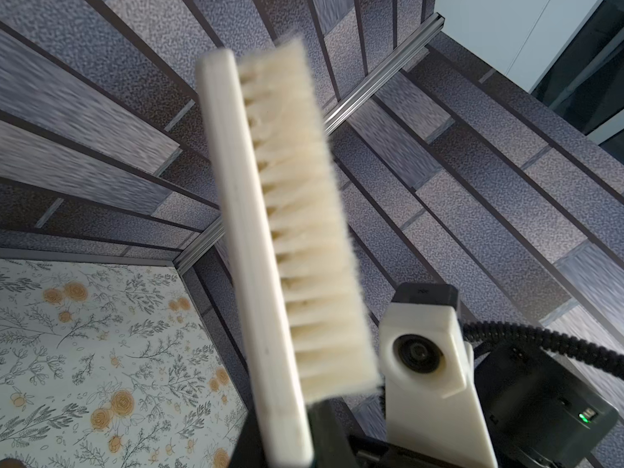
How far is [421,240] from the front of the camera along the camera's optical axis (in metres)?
0.69

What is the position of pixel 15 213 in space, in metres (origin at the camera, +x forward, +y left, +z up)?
(0.402, 0.471, 0.030)

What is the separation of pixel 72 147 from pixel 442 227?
0.73m

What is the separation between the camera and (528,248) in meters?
0.64

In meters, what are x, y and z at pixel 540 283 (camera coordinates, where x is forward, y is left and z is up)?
(0.624, -0.461, -0.095)

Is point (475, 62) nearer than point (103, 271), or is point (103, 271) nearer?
point (103, 271)

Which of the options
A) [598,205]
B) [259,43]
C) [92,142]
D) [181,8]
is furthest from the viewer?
[598,205]

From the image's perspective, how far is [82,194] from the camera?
0.46 meters

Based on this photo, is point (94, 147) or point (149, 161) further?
point (149, 161)

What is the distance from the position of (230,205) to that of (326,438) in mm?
53

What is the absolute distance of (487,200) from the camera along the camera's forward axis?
66.7 centimetres

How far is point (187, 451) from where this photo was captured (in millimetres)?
476

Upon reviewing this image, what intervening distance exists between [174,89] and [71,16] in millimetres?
153

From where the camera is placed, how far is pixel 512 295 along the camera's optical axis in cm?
63.4

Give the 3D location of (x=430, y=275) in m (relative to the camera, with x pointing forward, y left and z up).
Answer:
(0.677, -0.267, -0.089)

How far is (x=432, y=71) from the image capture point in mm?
750

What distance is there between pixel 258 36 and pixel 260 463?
1.814ft

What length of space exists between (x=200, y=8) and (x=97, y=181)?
1.047 feet

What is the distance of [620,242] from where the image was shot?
0.60m

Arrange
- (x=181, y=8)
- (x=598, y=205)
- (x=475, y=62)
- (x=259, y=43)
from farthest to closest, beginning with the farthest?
1. (x=475, y=62)
2. (x=598, y=205)
3. (x=259, y=43)
4. (x=181, y=8)

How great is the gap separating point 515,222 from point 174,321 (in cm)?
78.6

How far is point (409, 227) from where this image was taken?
0.70 metres

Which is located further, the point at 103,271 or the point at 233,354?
the point at 233,354
